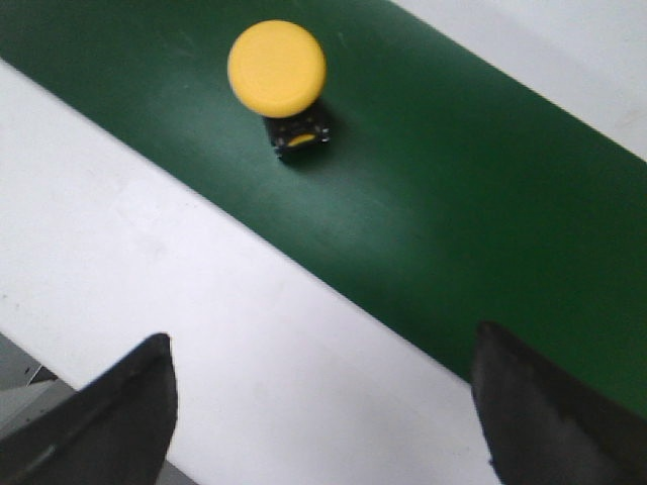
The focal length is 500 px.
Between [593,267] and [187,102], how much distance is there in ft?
0.763

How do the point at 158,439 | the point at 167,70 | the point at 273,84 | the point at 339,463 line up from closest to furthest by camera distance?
the point at 158,439 < the point at 273,84 < the point at 167,70 < the point at 339,463

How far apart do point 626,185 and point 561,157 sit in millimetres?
36

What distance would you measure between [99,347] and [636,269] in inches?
12.66

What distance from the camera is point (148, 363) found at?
97 mm

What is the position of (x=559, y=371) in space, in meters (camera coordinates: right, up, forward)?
(0.042, -0.025, 0.089)

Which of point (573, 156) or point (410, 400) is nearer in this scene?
point (573, 156)

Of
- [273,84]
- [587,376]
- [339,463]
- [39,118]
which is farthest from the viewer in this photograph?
[39,118]

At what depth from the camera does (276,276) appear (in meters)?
0.331

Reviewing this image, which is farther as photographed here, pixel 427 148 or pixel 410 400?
pixel 410 400

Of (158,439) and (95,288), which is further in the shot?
(95,288)

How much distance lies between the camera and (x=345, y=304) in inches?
12.89

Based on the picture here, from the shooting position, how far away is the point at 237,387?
324mm

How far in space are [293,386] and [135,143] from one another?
6.97 inches

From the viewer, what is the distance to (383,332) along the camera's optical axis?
32.5 cm

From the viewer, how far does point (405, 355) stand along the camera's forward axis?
32.3 cm

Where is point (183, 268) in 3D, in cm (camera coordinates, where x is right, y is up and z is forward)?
(-9.2, -2.5, 33.3)

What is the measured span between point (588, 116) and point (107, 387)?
0.343 meters

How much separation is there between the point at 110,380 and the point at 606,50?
1.218 ft

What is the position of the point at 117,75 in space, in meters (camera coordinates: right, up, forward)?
(-0.112, 0.086, 0.277)

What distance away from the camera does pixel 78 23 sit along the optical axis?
281mm

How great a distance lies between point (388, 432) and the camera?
1.046 ft

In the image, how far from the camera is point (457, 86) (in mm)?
270
